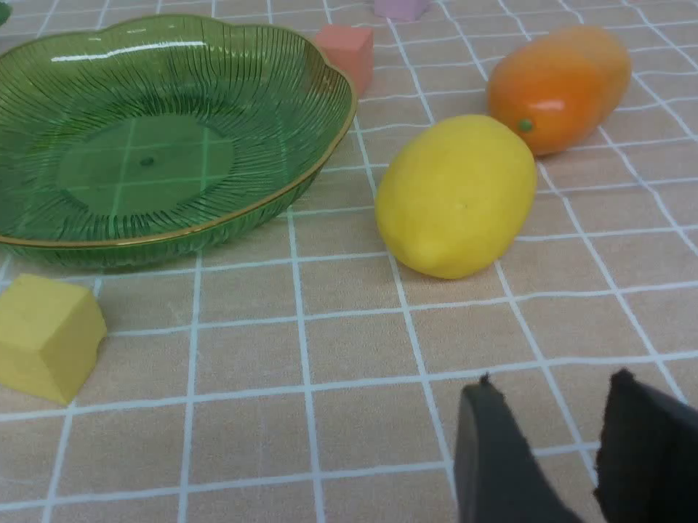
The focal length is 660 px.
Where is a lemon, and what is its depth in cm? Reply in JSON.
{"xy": [455, 197], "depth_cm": 26.8}
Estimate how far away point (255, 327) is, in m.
0.292
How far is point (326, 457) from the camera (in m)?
0.243
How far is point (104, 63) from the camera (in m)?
0.448
